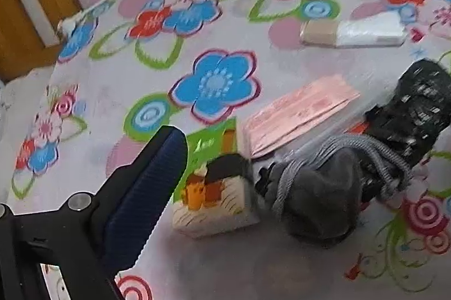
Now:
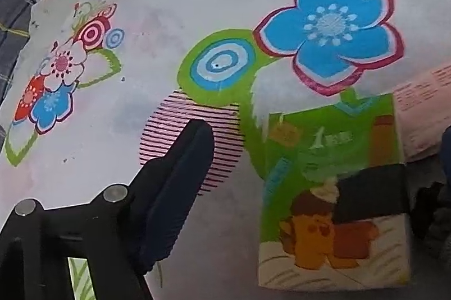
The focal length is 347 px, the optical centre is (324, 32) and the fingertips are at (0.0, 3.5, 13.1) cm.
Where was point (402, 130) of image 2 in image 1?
[247, 138]
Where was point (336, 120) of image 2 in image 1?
[207, 135]
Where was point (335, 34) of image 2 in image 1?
[217, 88]
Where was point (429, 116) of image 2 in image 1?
[265, 129]
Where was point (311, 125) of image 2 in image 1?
[196, 139]
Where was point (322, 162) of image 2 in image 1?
[199, 156]
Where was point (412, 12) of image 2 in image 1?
[269, 66]
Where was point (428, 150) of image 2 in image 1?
[264, 149]
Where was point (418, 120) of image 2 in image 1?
[259, 133]
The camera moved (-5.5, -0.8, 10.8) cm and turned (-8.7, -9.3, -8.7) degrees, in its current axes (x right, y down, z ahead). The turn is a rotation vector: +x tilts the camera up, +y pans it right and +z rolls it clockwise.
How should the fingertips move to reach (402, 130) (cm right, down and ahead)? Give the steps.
In image 1: (247, 138)
Lens distortion: too large to triangulate
Depth by eye ≈ 14.2 cm
Right of the camera ≈ 3.4 cm
Down from the camera ≈ 4.2 cm
From the fingertips = (right, down, depth) − fingertips = (3.4, 4.2, 14.2) − (0.0, 3.5, 13.1) = (3.4, 0.7, 1.1) cm
Between the fingers? maybe
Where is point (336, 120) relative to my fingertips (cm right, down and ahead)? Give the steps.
In image 1: (207, 135)
Lens distortion: too large to triangulate
Depth by eye ≈ 12.8 cm
Right of the camera ≈ 0.4 cm
Down from the camera ≈ 3.4 cm
From the fingertips = (right, down, depth) − fingertips = (0.4, 3.4, 12.8) − (0.0, 3.5, 13.1) = (0.4, -0.1, -0.3) cm
Between the fingers? yes
